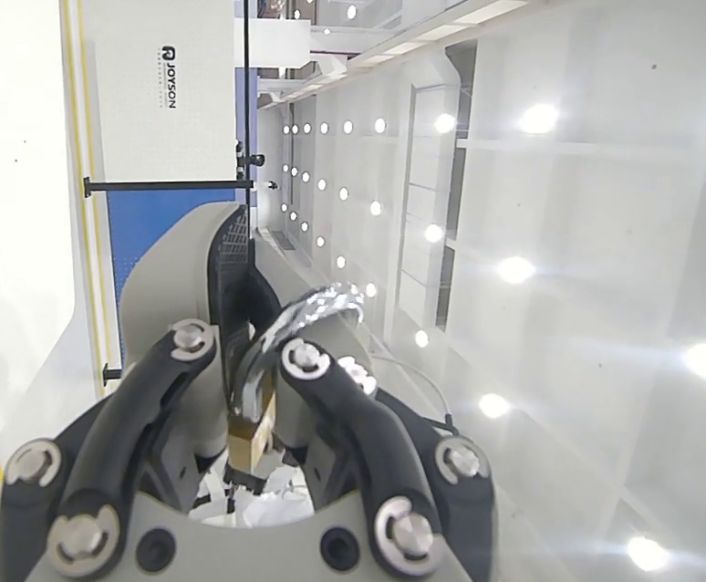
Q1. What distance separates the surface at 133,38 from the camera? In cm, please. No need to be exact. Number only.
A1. 253

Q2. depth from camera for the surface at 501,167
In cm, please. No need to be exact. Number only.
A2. 898

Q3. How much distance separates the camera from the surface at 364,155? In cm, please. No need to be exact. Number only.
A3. 1121

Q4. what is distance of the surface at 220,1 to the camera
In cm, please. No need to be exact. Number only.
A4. 259

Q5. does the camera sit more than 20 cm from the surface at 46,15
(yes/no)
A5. yes

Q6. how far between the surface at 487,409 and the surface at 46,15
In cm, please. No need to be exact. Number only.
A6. 952

